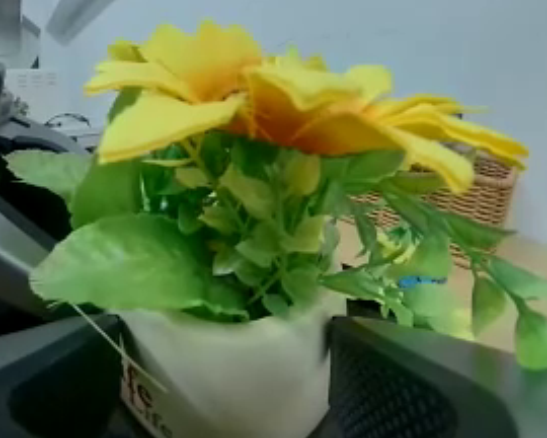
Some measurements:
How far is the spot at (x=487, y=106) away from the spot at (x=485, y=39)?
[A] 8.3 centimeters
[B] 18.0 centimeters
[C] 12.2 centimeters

[A]

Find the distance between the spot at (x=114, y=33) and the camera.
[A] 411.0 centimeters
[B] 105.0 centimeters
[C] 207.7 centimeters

[B]

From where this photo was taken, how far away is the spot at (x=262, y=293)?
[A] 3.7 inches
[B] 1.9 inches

[A]

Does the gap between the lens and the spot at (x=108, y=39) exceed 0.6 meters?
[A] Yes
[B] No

[A]

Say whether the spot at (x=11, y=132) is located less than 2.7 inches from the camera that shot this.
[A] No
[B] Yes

[A]

